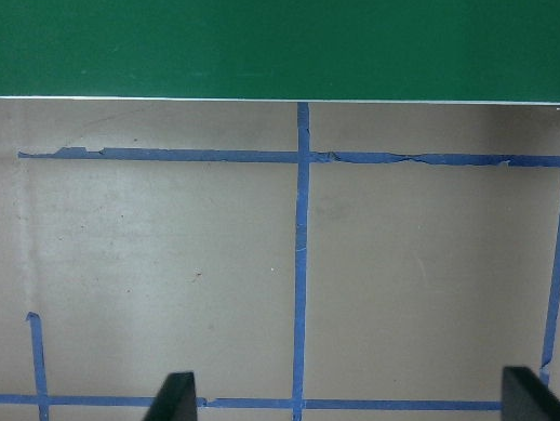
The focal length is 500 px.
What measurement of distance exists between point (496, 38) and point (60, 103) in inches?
14.06

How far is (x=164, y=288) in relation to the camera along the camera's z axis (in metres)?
0.47

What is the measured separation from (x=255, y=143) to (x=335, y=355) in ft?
0.70

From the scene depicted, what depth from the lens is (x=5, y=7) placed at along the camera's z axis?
14.12 inches

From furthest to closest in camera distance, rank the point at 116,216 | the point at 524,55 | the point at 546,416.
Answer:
the point at 116,216 → the point at 524,55 → the point at 546,416

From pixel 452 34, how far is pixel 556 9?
0.07m

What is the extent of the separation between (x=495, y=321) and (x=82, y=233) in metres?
0.39

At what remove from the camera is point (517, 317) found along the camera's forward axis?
0.47 metres

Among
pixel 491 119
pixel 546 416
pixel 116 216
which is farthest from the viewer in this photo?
pixel 116 216

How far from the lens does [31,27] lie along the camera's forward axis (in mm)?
360

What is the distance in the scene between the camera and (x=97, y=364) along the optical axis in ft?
1.62

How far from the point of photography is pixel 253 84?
358 millimetres

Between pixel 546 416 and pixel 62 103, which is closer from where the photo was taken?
pixel 546 416

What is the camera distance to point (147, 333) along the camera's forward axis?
0.48 m

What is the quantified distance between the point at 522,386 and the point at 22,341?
0.48m

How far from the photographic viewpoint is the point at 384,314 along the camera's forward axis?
47.0 centimetres

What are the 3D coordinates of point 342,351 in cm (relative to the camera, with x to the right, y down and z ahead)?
(5.9, 13.4, 47.9)

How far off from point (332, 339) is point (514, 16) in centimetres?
31.3

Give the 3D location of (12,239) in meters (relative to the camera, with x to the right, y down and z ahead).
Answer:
(-0.242, 0.026, 0.470)

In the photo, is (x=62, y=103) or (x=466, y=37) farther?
(x=62, y=103)

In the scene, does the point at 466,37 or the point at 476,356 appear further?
the point at 476,356

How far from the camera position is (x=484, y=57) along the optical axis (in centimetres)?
34.6

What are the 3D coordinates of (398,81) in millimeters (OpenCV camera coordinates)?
(84, -92, 352)
